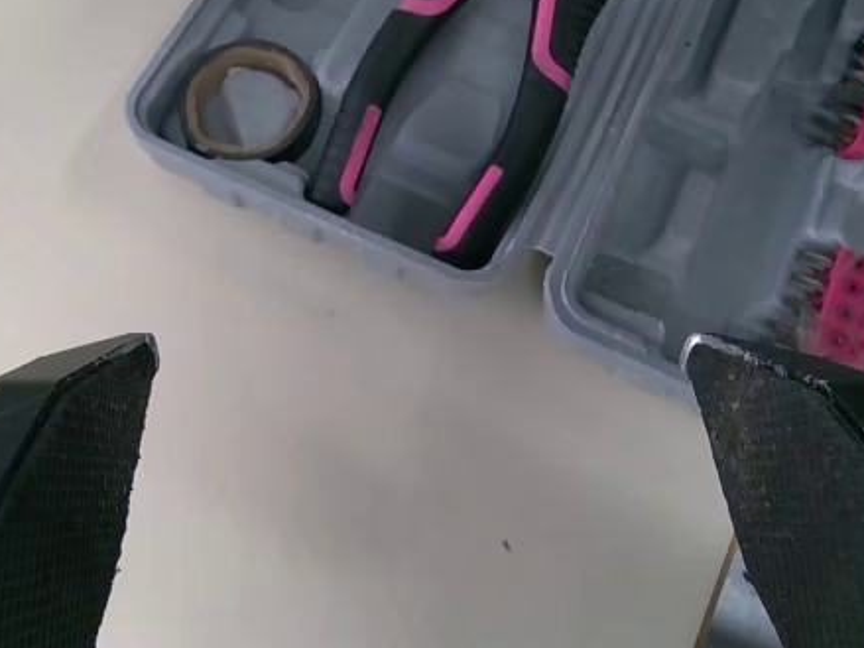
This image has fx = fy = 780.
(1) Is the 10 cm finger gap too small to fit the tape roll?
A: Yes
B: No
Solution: B
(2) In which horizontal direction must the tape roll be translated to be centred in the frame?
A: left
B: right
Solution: B
